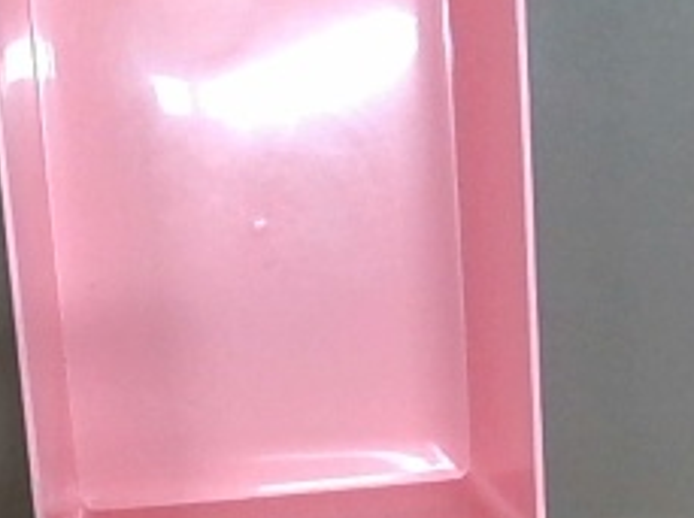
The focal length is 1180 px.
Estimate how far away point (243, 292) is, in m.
0.64
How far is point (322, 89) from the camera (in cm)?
61.9
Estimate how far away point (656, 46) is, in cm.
61.9
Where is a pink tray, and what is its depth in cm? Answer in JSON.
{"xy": [262, 80], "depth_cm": 61.7}
